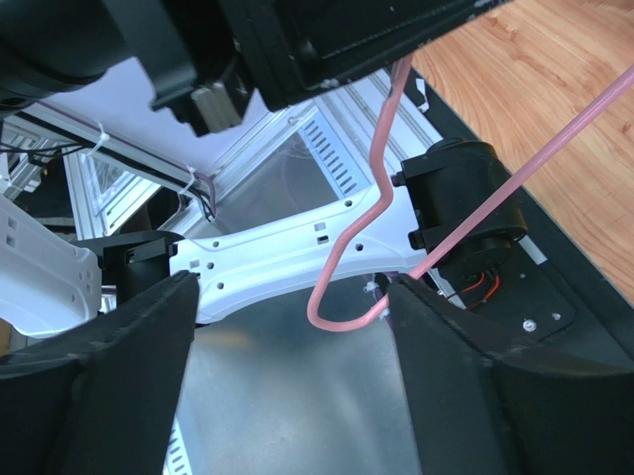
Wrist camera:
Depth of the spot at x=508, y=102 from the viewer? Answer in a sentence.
It's 43 centimetres away.
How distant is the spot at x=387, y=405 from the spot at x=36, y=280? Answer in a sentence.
My estimate is 32 centimetres.
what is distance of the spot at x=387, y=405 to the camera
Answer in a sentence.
That's 42 centimetres.
